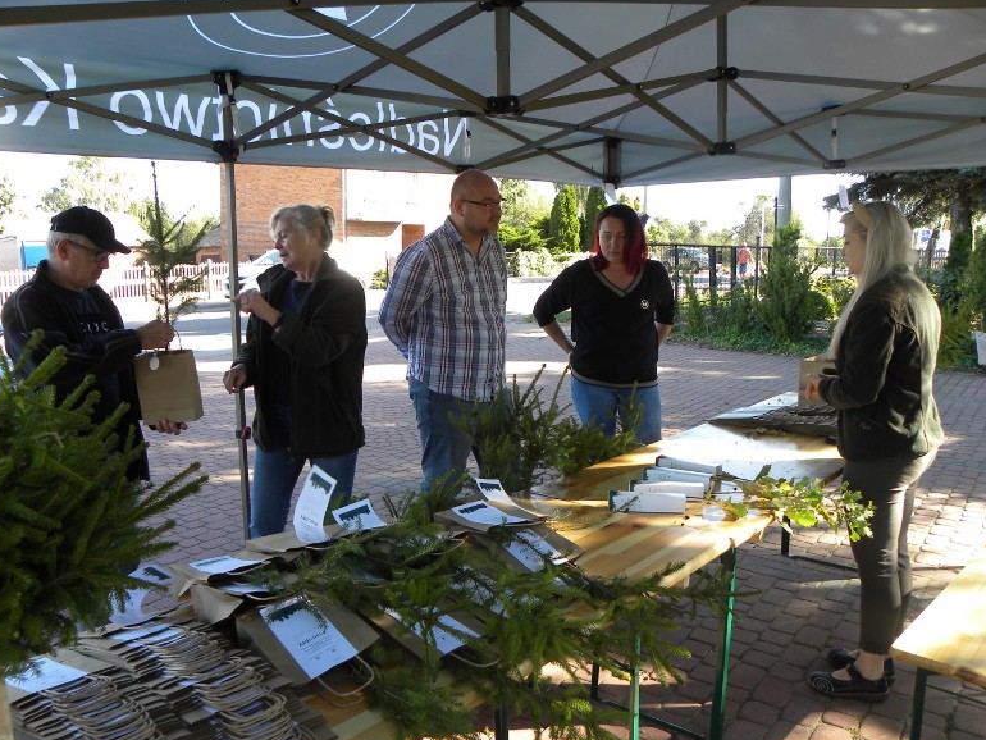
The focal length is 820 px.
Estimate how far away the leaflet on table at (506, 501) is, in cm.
255.3
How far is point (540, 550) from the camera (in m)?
2.100
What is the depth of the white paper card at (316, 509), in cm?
211.9
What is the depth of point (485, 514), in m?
2.229
